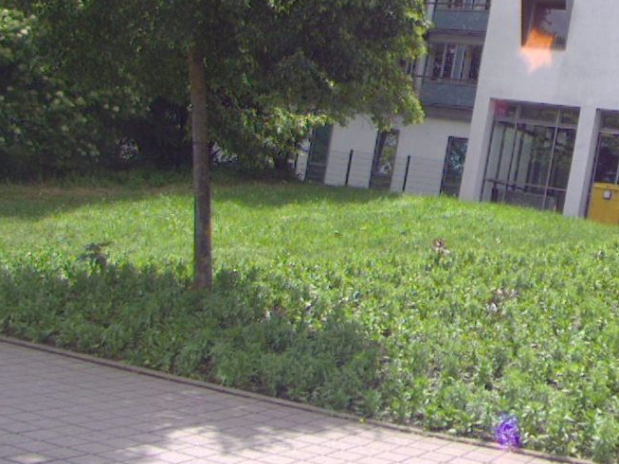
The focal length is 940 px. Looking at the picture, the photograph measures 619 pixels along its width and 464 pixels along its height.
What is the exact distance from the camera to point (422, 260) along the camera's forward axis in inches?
533

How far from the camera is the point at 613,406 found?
287 inches

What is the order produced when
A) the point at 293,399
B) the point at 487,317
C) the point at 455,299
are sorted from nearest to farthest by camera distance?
the point at 293,399 → the point at 487,317 → the point at 455,299

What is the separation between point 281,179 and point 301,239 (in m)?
8.60

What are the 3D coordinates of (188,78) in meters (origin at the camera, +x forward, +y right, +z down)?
(11.71, -1.39, -1.77)

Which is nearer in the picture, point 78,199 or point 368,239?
point 368,239

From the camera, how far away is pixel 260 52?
995 centimetres

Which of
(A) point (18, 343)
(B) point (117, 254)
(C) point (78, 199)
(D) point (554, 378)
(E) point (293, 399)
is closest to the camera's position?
(E) point (293, 399)

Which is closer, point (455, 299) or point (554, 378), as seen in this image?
point (554, 378)

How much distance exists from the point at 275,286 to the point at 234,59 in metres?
2.47

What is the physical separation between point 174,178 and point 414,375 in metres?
16.2

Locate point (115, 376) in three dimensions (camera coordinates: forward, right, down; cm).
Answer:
(788, -151, 112)

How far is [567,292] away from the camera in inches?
420

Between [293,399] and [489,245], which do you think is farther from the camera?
[489,245]

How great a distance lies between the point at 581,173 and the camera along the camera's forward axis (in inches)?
1074

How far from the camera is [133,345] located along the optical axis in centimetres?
869

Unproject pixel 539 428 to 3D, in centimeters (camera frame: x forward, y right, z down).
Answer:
(666, 168, 139)

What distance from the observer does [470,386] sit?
784 cm

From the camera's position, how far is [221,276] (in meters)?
11.5

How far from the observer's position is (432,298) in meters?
11.1

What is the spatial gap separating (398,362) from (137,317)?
2568mm

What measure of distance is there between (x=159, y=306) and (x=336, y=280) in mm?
2575

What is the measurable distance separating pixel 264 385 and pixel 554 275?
6.22 metres
